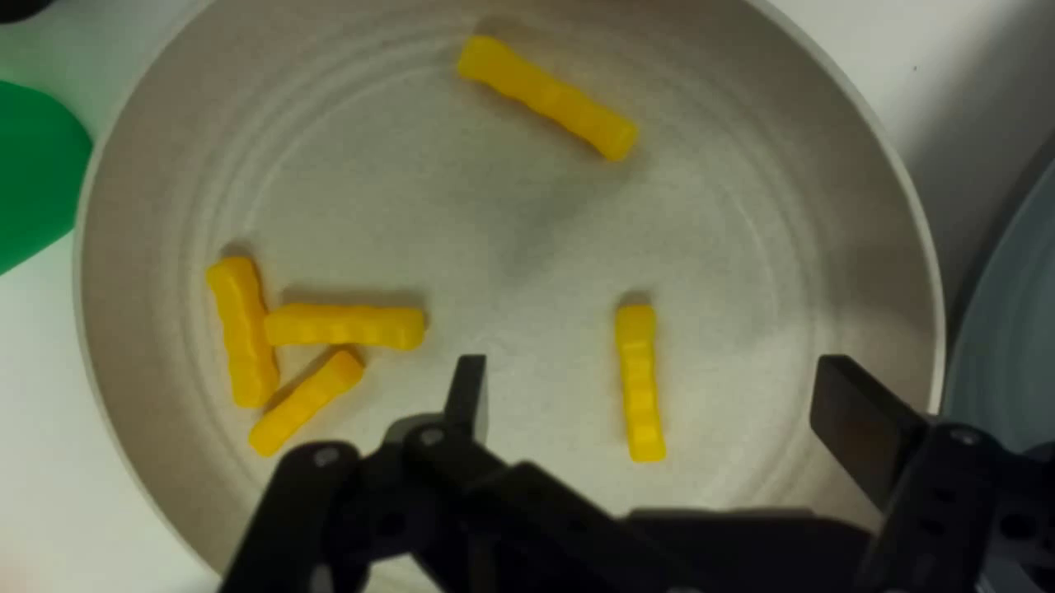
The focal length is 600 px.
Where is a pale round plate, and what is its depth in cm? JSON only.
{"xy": [309, 151], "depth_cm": 19.0}
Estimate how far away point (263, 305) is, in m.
0.21
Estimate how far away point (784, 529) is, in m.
0.09
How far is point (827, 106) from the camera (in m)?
0.14
